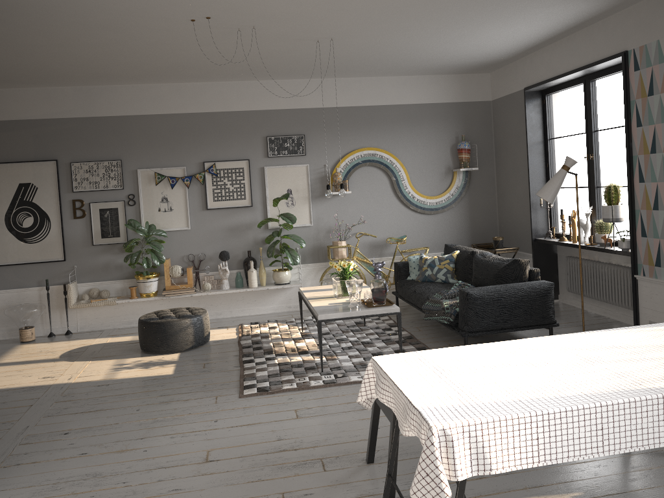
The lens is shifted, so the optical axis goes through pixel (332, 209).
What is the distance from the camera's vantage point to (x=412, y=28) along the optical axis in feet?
17.6

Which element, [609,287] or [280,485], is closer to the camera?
[280,485]

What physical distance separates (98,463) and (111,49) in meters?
3.67

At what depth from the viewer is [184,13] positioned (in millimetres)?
4481

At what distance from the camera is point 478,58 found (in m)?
6.87

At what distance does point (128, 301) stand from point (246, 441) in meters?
3.76

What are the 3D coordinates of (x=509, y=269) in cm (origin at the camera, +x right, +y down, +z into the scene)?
(168, 56, 542)

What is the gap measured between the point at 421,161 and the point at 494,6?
3.11 meters

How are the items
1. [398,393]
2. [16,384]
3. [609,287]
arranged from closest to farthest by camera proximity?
[398,393]
[16,384]
[609,287]

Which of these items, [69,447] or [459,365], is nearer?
[459,365]

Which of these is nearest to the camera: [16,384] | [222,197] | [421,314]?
[16,384]

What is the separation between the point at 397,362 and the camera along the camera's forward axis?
2501 millimetres

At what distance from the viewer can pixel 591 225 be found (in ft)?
20.3

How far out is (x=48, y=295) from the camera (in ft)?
22.5

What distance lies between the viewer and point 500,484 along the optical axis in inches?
115

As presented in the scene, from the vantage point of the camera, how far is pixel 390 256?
25.3 ft

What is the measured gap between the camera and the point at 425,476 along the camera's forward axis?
5.91ft

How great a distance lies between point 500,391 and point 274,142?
223 inches

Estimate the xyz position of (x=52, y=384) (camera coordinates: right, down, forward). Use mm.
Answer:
(-2461, 1534, 5046)

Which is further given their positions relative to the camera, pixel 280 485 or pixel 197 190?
pixel 197 190

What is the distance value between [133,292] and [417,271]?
342 centimetres

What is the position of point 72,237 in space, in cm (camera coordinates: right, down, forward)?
(-317, 34, 702)

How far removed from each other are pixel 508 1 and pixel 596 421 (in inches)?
147
